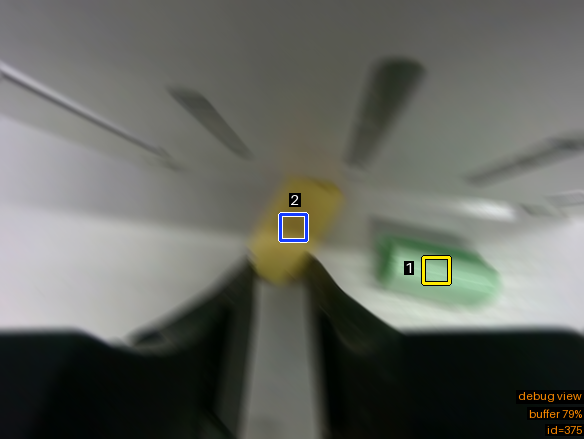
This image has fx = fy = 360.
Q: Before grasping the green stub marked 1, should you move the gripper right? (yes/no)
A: yes
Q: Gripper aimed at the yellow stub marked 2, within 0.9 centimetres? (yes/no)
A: no
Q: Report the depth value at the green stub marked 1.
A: 13.0 centimetres
